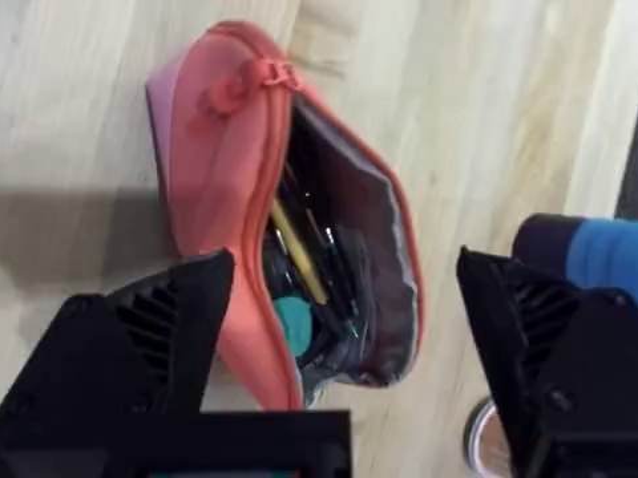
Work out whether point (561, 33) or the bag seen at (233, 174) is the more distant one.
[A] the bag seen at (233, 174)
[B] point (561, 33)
B

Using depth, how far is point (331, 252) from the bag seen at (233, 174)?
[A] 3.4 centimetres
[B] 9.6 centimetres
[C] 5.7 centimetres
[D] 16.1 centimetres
B

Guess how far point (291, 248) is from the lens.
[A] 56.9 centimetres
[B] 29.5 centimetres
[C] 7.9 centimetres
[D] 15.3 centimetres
B

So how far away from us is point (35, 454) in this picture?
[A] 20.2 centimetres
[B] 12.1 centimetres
B

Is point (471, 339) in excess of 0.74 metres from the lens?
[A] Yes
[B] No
B

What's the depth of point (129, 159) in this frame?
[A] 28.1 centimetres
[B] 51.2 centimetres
A

